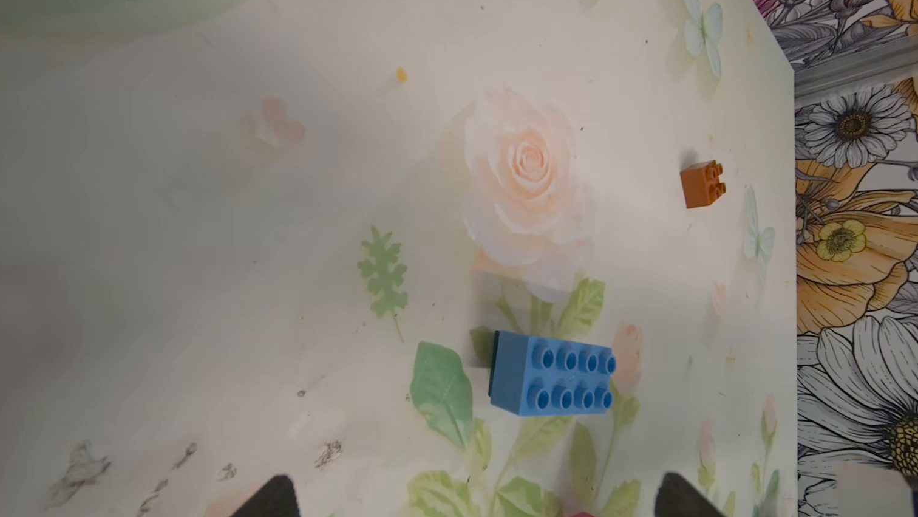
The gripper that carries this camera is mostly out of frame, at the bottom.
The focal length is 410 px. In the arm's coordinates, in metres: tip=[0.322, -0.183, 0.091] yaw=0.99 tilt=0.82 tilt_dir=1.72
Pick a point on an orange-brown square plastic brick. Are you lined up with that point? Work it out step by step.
Orange-brown square plastic brick: at (700, 184)
Spot straight below the gripper: (344, 411)
Offset right in the picture ≈ 0.314 m
Offset up in the picture ≈ 0.130 m
Picture right, in the arm's axes = (cos(yaw), sin(yaw)) = (cos(0.99), sin(0.99)) = (0.549, 0.836)
Picture up, in the arm's axes = (-sin(yaw), cos(yaw)) = (-0.836, 0.549)
Move = offset right * picture right + offset up * picture up = 0.314 * (0.549, 0.836) + 0.130 * (-0.836, 0.549) = (0.064, 0.334) m
Goal = tip + move = (0.322, -0.183) + (0.064, 0.334) = (0.386, 0.151) m
Length of the move = sqrt(0.064^2 + 0.334^2) = 0.340 m
Lined up (within 0.02 m)? 0.340 >= 0.02, so no
